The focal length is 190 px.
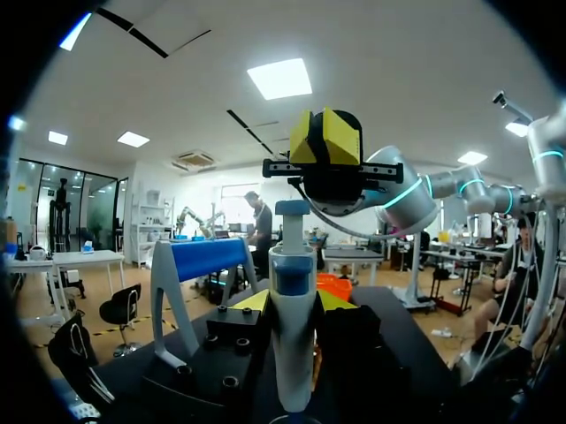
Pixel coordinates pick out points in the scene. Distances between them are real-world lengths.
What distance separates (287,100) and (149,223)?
13.468 feet

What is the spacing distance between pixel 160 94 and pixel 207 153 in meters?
2.118

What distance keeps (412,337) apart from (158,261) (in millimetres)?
628

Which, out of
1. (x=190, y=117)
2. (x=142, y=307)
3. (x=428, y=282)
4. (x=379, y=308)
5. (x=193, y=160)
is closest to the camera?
(x=379, y=308)

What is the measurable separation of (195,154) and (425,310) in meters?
5.023

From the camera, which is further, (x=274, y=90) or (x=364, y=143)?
(x=364, y=143)

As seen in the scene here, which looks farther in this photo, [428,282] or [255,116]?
[428,282]

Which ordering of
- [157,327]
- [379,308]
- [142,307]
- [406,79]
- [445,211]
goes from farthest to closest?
[445,211] > [142,307] > [406,79] > [379,308] > [157,327]

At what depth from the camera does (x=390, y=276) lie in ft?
12.092

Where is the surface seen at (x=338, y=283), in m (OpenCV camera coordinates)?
(0.212, 0.288, 0.809)

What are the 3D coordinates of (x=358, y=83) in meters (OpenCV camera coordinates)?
(0.749, -1.551, 1.596)

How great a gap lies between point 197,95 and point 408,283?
15.138 ft

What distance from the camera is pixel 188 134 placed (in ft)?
8.839

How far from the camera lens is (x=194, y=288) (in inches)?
103.23

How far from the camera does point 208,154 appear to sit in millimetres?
3680

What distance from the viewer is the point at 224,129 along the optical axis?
268.1 cm

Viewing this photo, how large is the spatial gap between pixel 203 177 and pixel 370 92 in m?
4.944

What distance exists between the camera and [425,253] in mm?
2289

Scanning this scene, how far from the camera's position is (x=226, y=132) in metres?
2.818

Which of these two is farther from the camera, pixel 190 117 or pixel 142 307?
pixel 190 117

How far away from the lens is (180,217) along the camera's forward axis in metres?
2.621

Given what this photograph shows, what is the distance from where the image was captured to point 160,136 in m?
2.535

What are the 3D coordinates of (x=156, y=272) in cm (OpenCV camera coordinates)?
(-22.1, 8.4, 23.9)
